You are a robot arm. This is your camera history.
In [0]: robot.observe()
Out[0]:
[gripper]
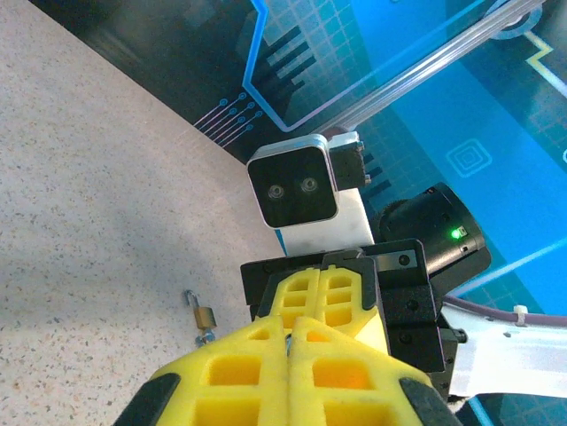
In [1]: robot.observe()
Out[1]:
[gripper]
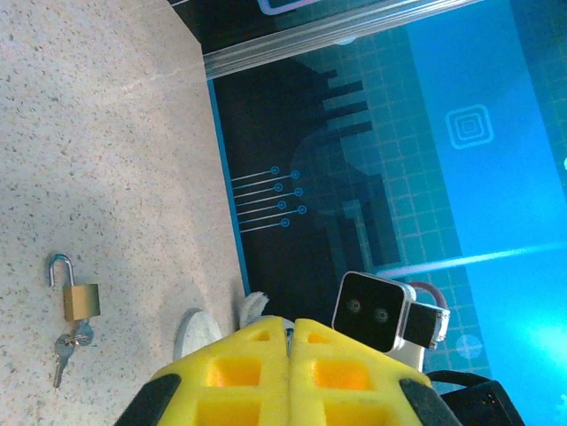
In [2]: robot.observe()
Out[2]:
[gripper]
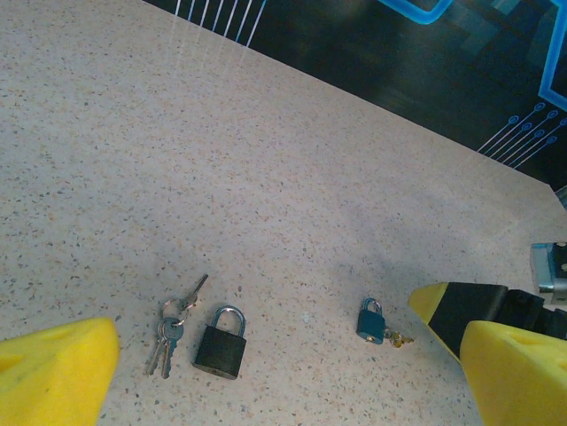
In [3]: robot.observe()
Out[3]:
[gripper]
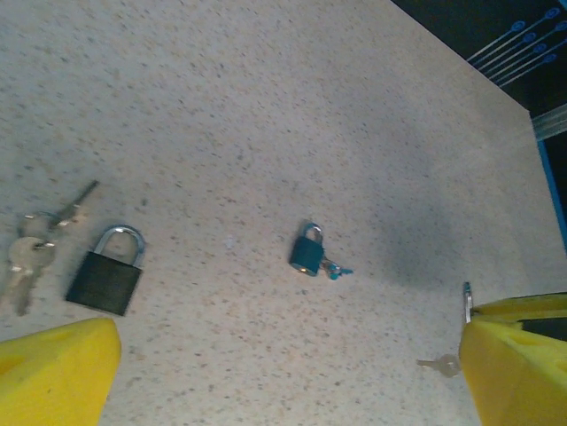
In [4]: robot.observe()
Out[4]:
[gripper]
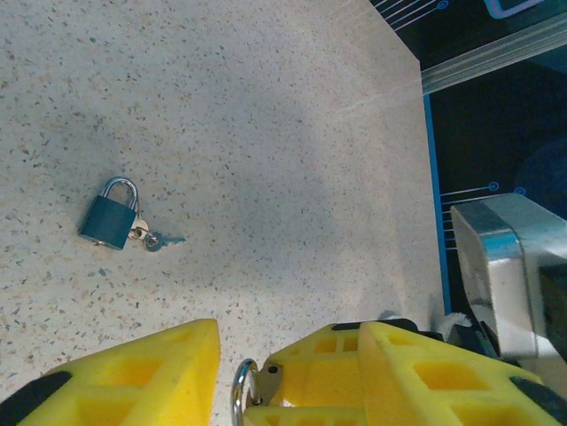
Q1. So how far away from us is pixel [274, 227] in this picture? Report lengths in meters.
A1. Around 0.311 m

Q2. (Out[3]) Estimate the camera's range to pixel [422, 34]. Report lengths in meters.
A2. Around 0.538 m

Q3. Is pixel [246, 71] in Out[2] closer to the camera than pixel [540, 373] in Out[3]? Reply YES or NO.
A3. NO

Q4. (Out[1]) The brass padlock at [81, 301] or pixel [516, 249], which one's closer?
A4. The brass padlock at [81, 301]

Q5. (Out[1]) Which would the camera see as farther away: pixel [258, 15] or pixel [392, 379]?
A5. Pixel [258, 15]

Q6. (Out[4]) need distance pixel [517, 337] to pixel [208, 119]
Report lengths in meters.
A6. Around 0.243 m

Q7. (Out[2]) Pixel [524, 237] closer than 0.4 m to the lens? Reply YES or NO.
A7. NO

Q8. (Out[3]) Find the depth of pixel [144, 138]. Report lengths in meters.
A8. Around 0.237 m

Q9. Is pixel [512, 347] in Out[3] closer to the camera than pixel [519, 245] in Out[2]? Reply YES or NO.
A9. YES

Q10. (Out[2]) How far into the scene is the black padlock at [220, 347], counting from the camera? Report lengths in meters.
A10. Around 0.245 m

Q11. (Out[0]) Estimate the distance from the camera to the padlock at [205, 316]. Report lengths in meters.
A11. Around 0.408 m

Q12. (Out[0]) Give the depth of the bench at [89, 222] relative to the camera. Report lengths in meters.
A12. Around 0.340 m

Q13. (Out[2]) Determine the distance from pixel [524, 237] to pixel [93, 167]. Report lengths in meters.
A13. Around 0.638 m

